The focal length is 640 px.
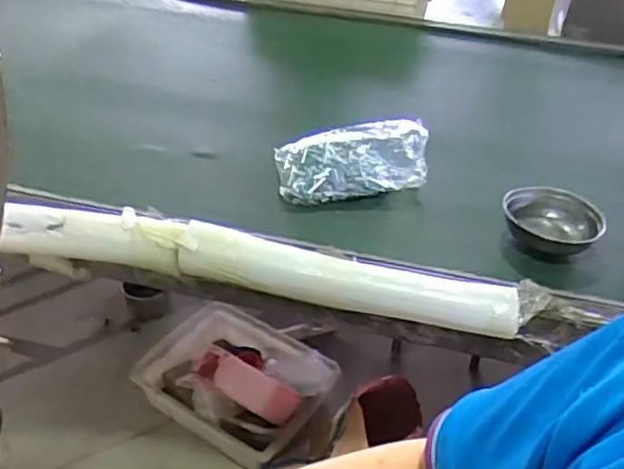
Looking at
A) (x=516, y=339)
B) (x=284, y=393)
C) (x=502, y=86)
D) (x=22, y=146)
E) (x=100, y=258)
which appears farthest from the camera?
(x=284, y=393)

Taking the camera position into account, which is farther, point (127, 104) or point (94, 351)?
point (94, 351)

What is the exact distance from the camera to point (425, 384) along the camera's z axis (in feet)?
6.083

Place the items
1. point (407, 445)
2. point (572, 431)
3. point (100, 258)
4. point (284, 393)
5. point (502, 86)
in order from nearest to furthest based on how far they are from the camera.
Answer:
1. point (572, 431)
2. point (407, 445)
3. point (100, 258)
4. point (502, 86)
5. point (284, 393)

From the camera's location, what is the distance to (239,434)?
5.509 feet

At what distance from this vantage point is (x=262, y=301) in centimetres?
100.9

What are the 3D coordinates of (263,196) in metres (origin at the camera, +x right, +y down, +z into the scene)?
(-0.088, -0.069, 1.154)

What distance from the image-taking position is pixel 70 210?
976 millimetres

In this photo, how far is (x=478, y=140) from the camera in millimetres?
1380

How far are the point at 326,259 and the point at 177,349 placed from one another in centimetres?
105.4

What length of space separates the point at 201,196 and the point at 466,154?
1.836 feet

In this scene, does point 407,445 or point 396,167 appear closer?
point 407,445

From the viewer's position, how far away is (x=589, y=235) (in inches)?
39.39

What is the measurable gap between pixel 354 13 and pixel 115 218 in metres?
1.408

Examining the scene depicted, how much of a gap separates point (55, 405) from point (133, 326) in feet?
1.373

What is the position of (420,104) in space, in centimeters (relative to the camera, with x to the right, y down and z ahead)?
(25.8, -30.8, 151.3)

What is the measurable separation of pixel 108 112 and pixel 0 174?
103.1cm

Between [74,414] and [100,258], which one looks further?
[74,414]

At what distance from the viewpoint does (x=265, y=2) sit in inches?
82.17

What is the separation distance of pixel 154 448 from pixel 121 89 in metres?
0.967

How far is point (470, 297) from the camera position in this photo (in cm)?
88.6

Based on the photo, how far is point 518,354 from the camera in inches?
36.43

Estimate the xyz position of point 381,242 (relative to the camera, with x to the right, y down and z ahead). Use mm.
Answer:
(118, 14, 1078)
